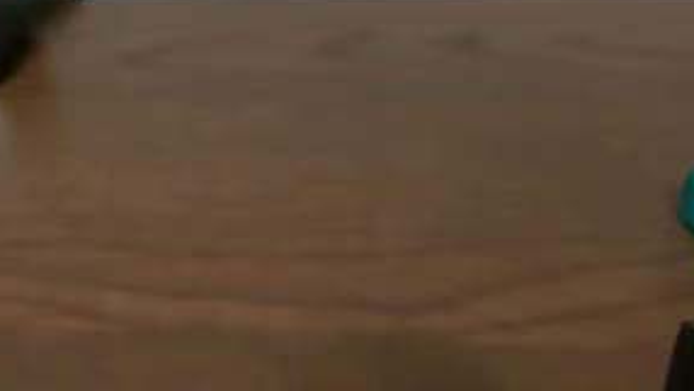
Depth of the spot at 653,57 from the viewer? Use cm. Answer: I'd estimate 53.7 cm.
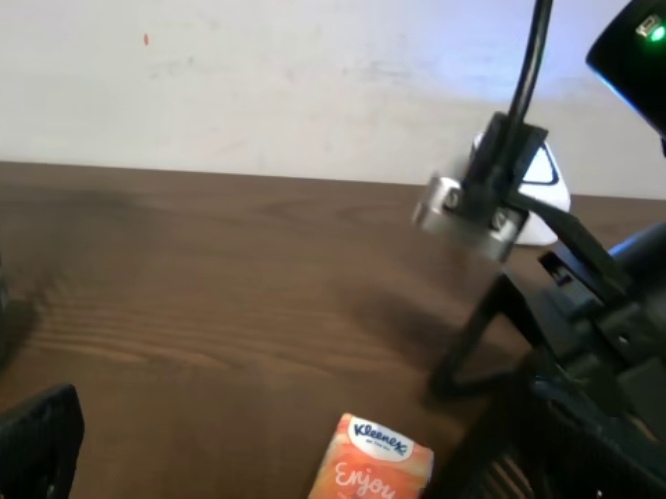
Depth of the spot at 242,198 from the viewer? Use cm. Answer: I'd estimate 52.9 cm.
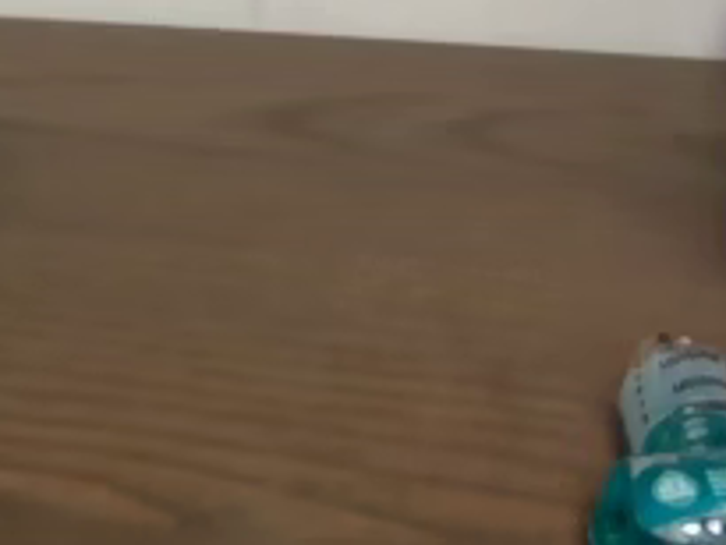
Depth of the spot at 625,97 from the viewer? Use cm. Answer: I'd estimate 55.2 cm.
